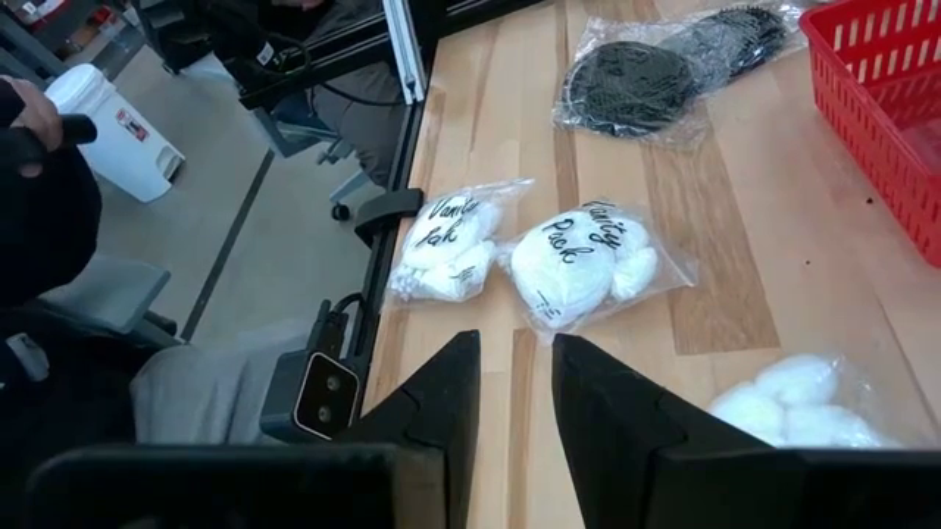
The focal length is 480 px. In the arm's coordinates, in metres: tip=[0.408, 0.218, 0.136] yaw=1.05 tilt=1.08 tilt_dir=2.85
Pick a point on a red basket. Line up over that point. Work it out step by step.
Red basket: at (874, 37)
Where the gripper would land: (624, 491)
Error right in the picture: about 0.183 m
Error up in the picture: about 0.206 m
Picture right, in the arm's axes = (cos(yaw), sin(yaw)) = (cos(1.05), sin(1.05)) = (0.498, 0.867)
Picture up, in the arm's axes = (-sin(yaw), cos(yaw)) = (-0.867, 0.498)
Move = error right * picture right + error up * picture up = 0.183 * (0.498, 0.867) + 0.206 * (-0.867, 0.498) = (-0.087, 0.261) m
New position = tip + move = (0.408, 0.218) + (-0.087, 0.261) = (0.321, 0.479) m
Distance to move = sqrt((-0.087)^2 + 0.261^2) = 0.275 m
Already lined up (within 0.02 m)? 0.275 >= 0.02, so no
